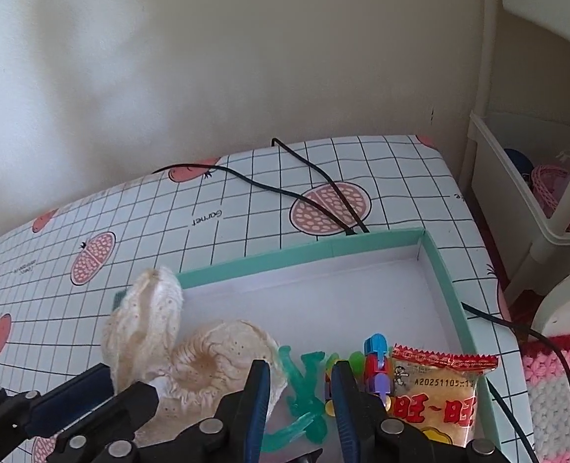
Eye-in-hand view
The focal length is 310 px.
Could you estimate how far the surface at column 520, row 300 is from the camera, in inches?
10.3 inches
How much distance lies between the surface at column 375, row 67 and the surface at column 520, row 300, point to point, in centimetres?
31.3 centimetres
